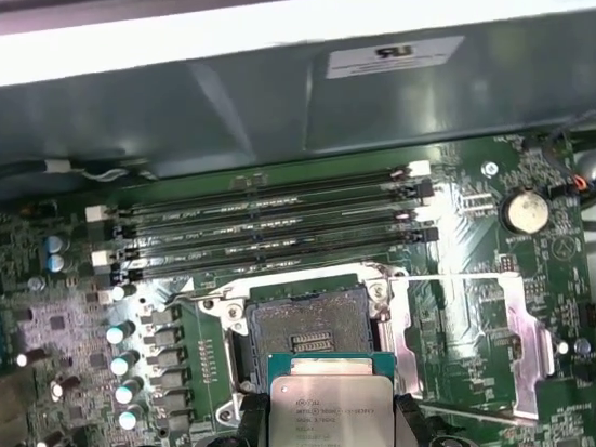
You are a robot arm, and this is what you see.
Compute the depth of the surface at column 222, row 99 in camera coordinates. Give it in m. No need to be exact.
0.12 metres
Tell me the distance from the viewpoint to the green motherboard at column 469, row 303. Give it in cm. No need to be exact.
21 centimetres
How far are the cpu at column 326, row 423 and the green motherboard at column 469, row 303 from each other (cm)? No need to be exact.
10 centimetres
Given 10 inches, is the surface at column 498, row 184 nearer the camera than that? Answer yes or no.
Yes
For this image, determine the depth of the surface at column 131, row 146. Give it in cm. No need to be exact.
16 centimetres
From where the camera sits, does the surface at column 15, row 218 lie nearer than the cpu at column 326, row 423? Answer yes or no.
No
